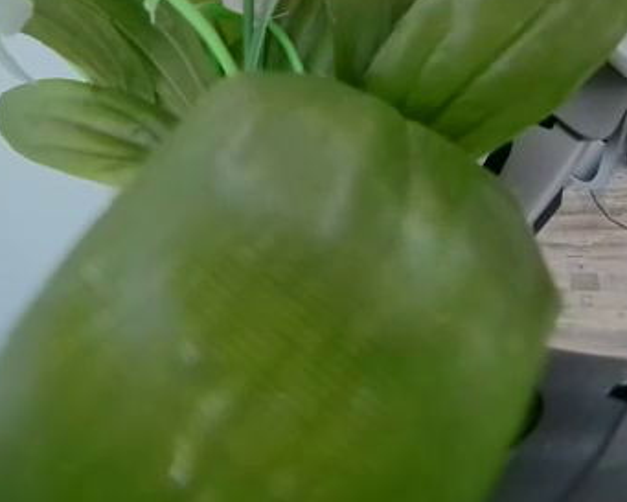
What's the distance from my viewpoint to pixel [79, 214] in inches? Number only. 16.6
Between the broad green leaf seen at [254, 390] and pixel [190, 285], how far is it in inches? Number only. 1.2
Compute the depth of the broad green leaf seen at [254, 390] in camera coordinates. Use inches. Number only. 2.5
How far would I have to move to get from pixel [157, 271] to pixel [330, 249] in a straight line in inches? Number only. 1.9
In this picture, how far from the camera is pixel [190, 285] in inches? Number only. 2.7
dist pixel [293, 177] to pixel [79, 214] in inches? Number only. 21.9
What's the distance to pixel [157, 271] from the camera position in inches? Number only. 2.7
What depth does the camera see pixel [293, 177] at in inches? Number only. 3.2
